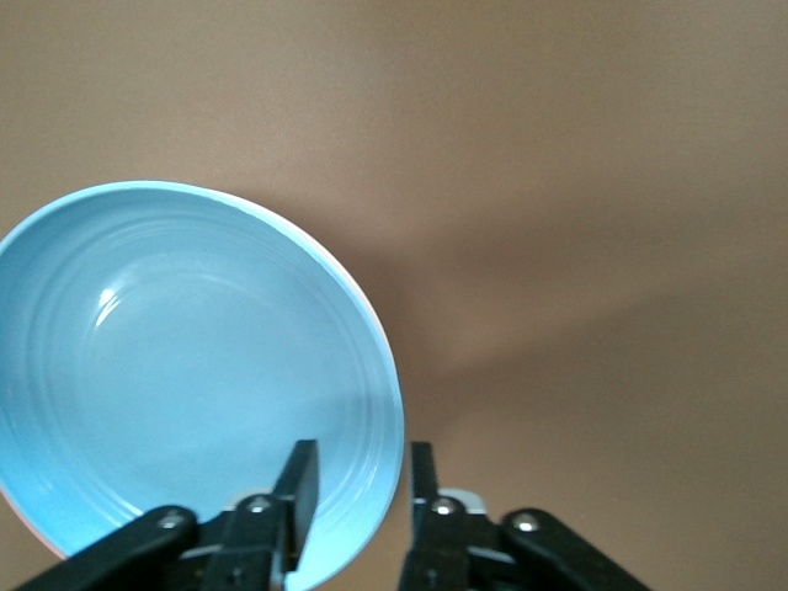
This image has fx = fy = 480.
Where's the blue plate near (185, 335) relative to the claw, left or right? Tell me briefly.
For the blue plate near (185, 335), it's left.

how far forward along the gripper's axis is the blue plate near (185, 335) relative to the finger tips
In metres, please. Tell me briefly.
Still 0.068 m.

